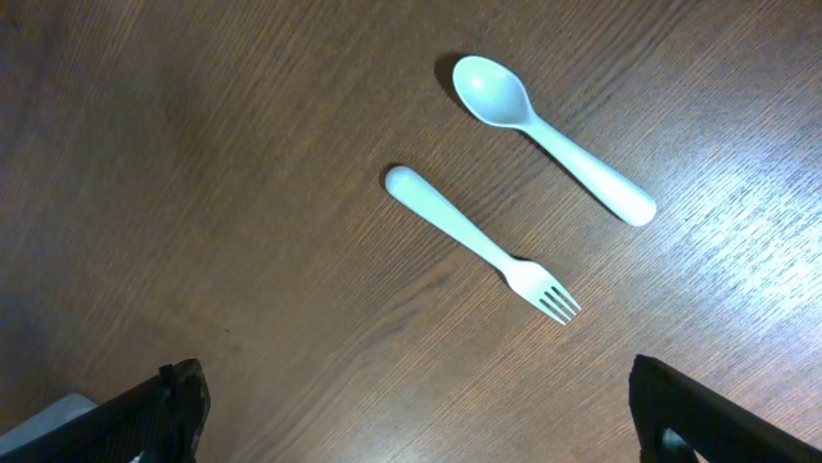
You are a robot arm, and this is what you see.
In which lateral direction, left or right, does the white fork seen at (x=529, y=278) sit relative to the gripper?
=> Right
Across and up/down, how far is the white spoon seen at (x=489, y=88) from where the TCP is pointing? Answer in cm.
=> Right: 5.0 cm, up: 4.4 cm
Would a 7.8 cm advance of the TCP along its approach vector fall short of the white fork seen at (x=529, y=278)?
=> Yes
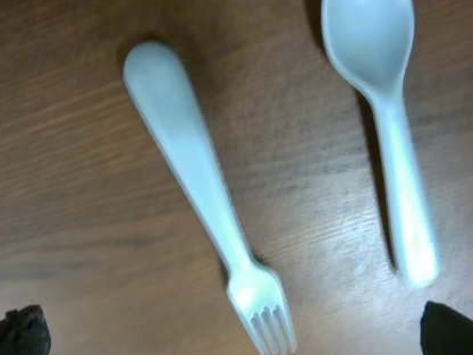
In which lateral direction, left or right, does the white spoon seen at (x=368, y=15) sit relative to the gripper?
=> Right
Across and up/down, how far is the white fork seen at (x=153, y=74) from where the TCP is pointing? Answer in cm.
=> Left: 2.7 cm, up: 5.4 cm
Would a 20 cm advance of the TCP along its approach vector fall short of the white spoon seen at (x=368, y=15)?
=> No
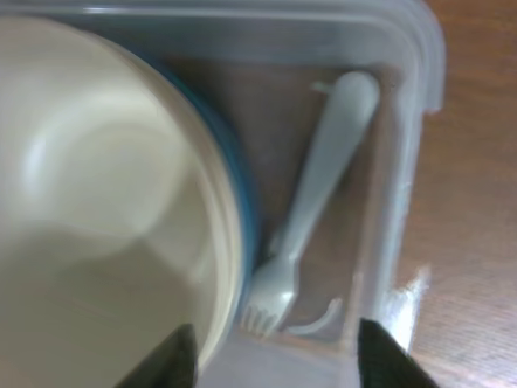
In which lateral direction, left or right, does the bowl seen at (x=68, y=221) sit relative to the gripper?
=> Left
Across and up/down, how far is the container seen at (x=253, y=48) from where the TCP is pointing? Answer in cm.
=> Left: 0.8 cm, up: 6.3 cm
Would a 7 cm advance of the TCP along its approach vector fall short of the white fork seen at (x=354, y=94)?
=> Yes
